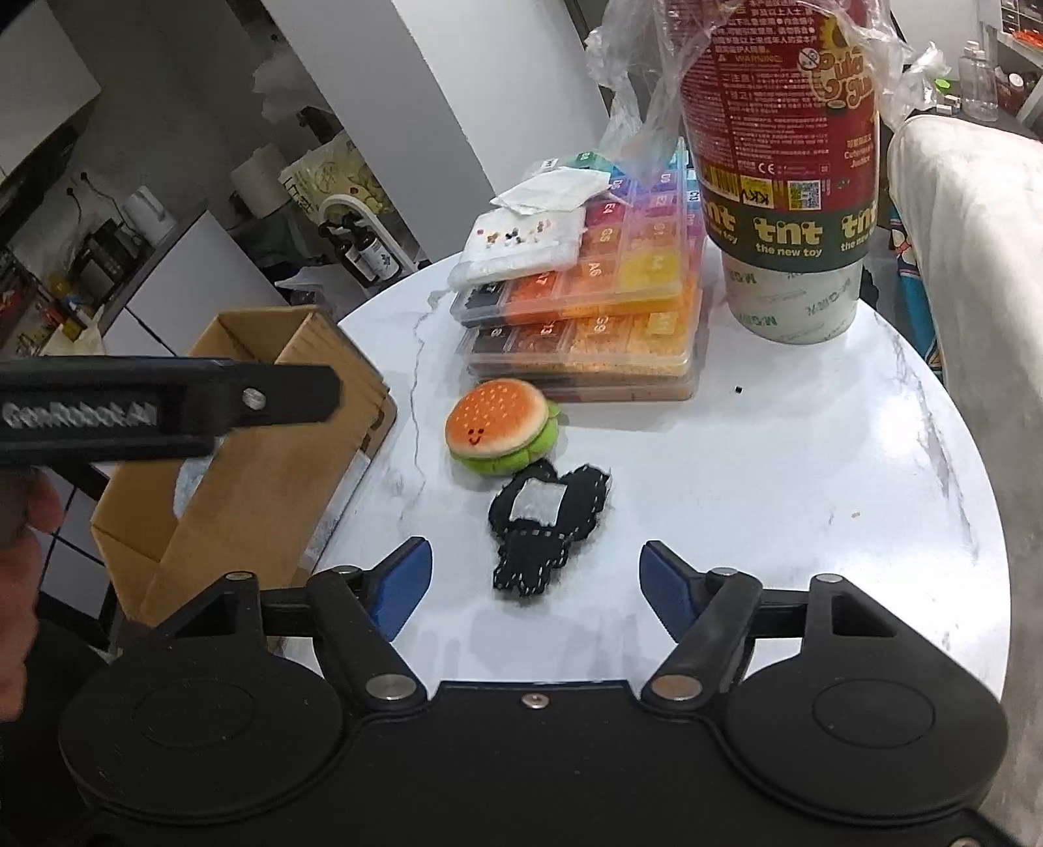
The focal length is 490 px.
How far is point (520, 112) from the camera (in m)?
0.943
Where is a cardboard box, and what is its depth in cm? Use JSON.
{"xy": [259, 504], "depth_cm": 22.5}
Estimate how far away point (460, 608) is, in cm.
22.8
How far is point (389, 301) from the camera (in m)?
0.421
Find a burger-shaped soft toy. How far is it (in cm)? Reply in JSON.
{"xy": [501, 427], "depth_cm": 23.9}
